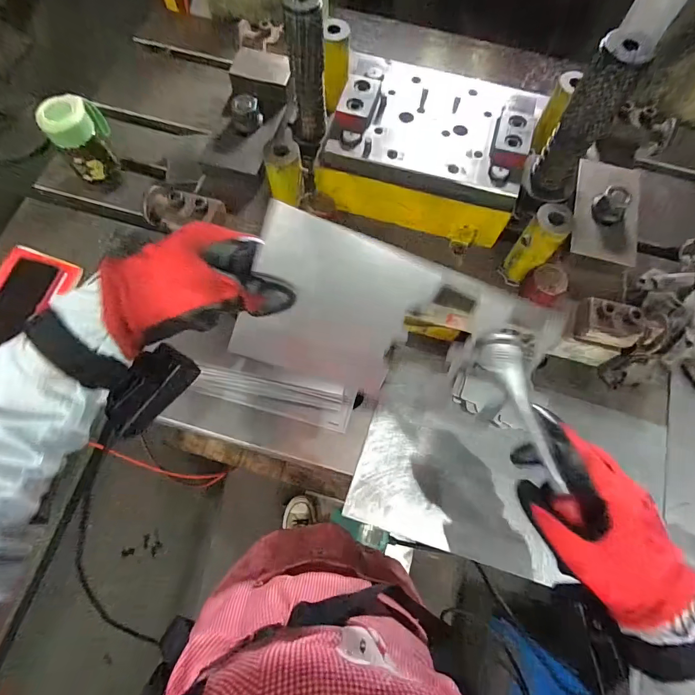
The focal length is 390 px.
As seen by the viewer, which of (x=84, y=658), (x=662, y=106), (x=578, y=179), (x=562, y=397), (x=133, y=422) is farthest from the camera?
(x=84, y=658)

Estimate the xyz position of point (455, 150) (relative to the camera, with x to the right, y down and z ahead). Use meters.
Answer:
(0.123, -0.222, 0.456)

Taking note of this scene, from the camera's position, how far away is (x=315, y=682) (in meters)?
0.199

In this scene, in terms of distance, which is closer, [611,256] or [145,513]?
[611,256]

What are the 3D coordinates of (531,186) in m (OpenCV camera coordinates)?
(0.225, -0.194, 0.486)

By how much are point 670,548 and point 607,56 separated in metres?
0.400

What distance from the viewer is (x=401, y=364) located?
0.566 meters

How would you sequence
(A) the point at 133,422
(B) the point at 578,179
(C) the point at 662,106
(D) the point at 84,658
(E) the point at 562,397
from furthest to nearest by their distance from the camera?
1. (D) the point at 84,658
2. (C) the point at 662,106
3. (E) the point at 562,397
4. (B) the point at 578,179
5. (A) the point at 133,422

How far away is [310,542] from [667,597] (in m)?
0.506

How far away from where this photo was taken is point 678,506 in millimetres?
527

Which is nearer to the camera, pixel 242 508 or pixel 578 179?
pixel 578 179

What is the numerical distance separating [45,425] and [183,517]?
145.5 cm

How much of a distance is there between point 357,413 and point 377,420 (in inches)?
1.19

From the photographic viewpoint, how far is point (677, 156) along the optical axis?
2.628 feet

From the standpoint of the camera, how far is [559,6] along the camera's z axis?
5.172 feet

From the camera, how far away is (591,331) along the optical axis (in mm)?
440

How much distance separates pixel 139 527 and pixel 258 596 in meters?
1.223

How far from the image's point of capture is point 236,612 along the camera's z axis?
1.301ft

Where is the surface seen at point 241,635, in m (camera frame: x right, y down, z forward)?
(-0.100, 0.272, 0.357)

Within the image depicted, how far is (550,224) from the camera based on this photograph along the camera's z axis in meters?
0.412

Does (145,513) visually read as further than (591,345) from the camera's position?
Yes

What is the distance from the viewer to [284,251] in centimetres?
27.6

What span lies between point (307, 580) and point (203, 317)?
1.107 feet
